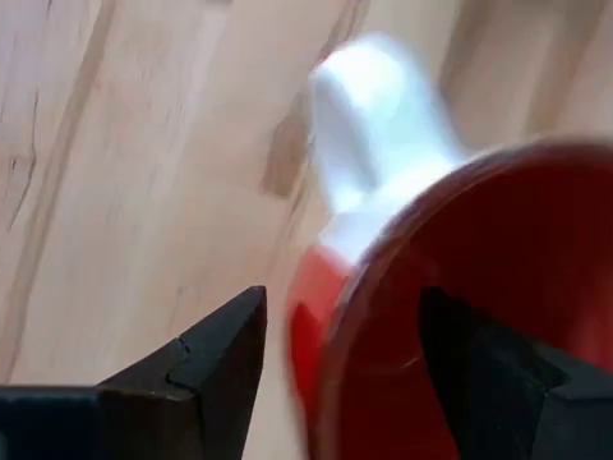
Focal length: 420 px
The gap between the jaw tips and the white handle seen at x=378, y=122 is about 2.0 in.
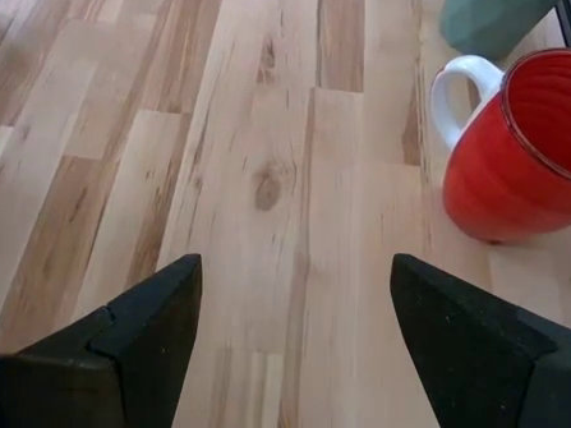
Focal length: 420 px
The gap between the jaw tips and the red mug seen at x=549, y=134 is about 9.2 in.
